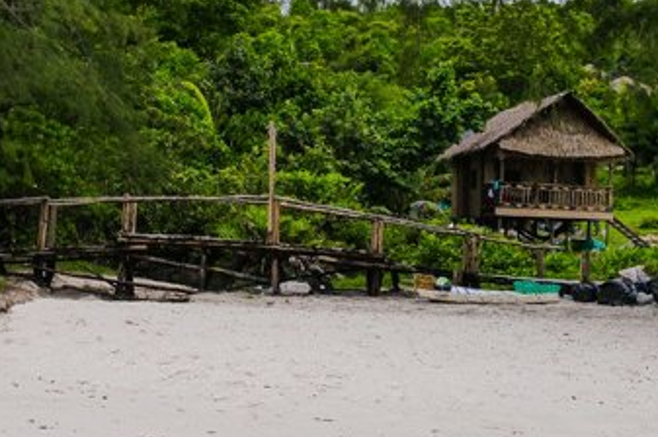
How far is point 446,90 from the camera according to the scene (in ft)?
127

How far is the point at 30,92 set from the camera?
2026cm

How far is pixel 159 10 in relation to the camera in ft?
112

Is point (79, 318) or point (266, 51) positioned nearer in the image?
point (79, 318)

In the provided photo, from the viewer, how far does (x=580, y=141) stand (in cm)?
3672

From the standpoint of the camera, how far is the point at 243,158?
2695 cm

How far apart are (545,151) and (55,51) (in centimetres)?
1813

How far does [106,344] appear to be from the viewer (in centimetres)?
1241

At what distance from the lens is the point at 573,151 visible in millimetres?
36341

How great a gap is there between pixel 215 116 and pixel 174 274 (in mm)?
10478

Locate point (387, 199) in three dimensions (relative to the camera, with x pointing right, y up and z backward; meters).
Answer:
(1.39, 0.44, -33.59)

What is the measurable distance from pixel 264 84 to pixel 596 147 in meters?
9.31

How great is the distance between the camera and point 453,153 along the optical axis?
36.1 metres

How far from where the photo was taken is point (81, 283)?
2055 centimetres

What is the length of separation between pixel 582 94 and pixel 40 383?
3441 cm

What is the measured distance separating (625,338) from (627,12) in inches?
204

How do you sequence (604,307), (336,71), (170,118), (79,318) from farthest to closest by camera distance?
(336,71) → (170,118) → (604,307) → (79,318)

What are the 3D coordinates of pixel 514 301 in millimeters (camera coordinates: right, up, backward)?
(2563, -1146, -19523)

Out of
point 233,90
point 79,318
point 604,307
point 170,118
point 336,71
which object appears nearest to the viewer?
point 79,318

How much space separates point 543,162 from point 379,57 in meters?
7.82

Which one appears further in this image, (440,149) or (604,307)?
(440,149)

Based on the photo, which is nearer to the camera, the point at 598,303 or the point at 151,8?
the point at 598,303

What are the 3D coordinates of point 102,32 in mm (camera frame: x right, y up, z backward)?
(-3427, 2821, -21236)
